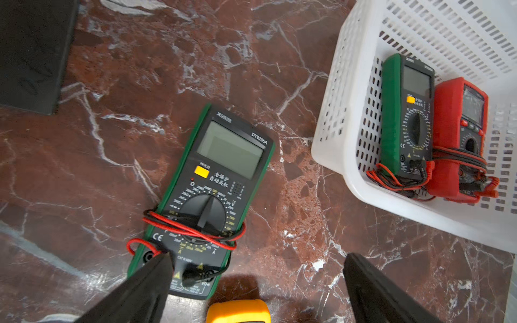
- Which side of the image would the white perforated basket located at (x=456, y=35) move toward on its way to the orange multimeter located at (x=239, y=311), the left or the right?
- left
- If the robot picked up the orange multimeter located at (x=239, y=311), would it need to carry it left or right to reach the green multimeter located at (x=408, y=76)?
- right
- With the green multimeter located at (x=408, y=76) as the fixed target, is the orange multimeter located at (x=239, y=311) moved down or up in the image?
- up
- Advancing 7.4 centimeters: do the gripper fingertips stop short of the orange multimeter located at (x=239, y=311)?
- no
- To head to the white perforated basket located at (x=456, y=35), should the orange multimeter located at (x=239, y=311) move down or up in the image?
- up
